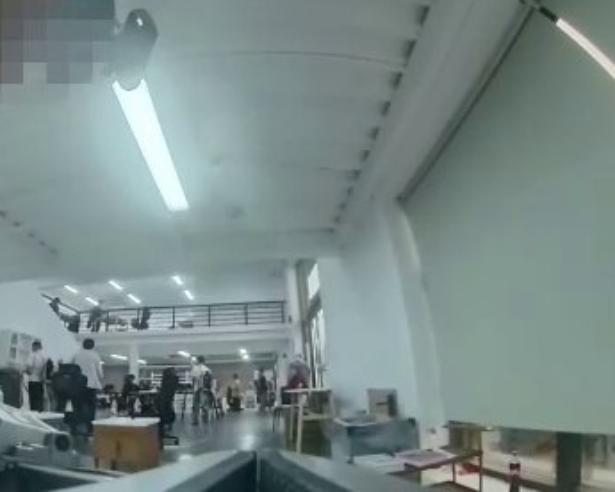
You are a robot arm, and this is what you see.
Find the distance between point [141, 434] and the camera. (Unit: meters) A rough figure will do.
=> 1.77 m.
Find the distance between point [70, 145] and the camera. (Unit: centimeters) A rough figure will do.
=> 162 cm.
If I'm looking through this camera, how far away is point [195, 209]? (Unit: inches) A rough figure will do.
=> 104 in.
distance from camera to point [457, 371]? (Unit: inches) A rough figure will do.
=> 63 in.
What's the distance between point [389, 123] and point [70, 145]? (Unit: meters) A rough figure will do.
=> 2.37 m.
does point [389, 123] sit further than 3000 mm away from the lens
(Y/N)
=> N.
